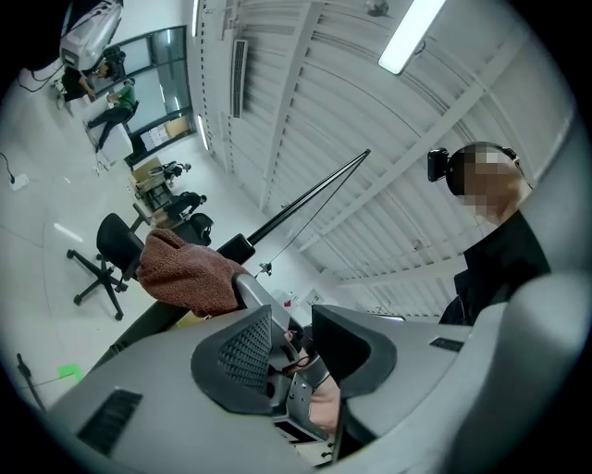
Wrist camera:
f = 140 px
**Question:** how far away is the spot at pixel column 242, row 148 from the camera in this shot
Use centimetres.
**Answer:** 310.9 centimetres.

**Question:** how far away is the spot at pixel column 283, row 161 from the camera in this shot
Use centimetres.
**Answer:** 248.4 centimetres.

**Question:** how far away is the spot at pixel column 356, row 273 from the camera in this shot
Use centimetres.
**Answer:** 313.1 centimetres.

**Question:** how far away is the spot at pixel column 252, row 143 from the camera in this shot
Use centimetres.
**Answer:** 272.7 centimetres.

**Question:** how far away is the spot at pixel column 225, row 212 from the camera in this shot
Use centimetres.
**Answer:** 376.3 centimetres.

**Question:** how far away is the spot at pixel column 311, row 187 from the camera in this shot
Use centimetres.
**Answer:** 244.4 centimetres.

